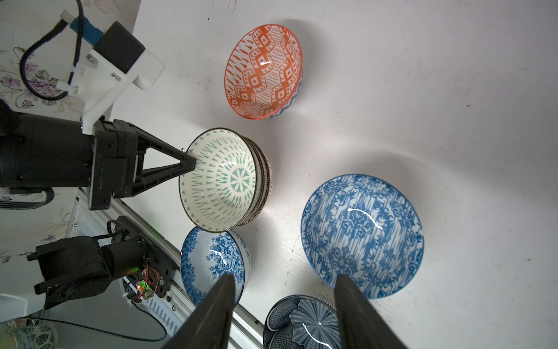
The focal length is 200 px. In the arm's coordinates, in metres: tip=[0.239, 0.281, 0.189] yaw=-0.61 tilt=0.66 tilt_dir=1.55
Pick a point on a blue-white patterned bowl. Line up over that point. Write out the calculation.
Blue-white patterned bowl: at (361, 228)
Spot straight below the gripper: (333, 225)
Offset right in the image ≈ 0.033 m
Offset up in the image ≈ -0.001 m
Image right, in the arm's axes = (cos(yaw), sin(yaw)) = (cos(-0.61), sin(-0.61)) = (0.820, -0.573)
Image up, in the arm's axes = (-sin(yaw), cos(yaw)) = (0.573, 0.820)
Move = offset right × image right + offset up × image up = 0.033 × (0.820, -0.573) + (-0.001) × (0.573, 0.820) = (0.026, -0.020) m
Target = tip + move = (0.239, 0.281) + (0.026, -0.020) = (0.265, 0.261) m
Length of the move = √(0.026² + (-0.020)²) = 0.033 m
Lined up to begin with (within 0.02 m)? 0.033 ≥ 0.02, so no
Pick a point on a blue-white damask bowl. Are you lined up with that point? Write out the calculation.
Blue-white damask bowl: at (216, 255)
Spot straight below the gripper: (333, 225)
Offset right in the image ≈ -0.191 m
Offset up in the image ≈ -0.060 m
Image right, in the arm's axes = (cos(yaw), sin(yaw)) = (cos(-0.61), sin(-0.61)) = (0.820, -0.573)
Image up, in the arm's axes = (-sin(yaw), cos(yaw)) = (0.573, 0.820)
Move = offset right × image right + offset up × image up = -0.191 × (0.820, -0.573) + (-0.060) × (0.573, 0.820) = (-0.191, 0.060) m
Target = tip + move = (0.239, 0.281) + (-0.191, 0.060) = (0.048, 0.341) m
Length of the move = √((-0.191)² + 0.060²) = 0.200 m
Lined up (within 0.02 m)? 0.200 ≥ 0.02, so no
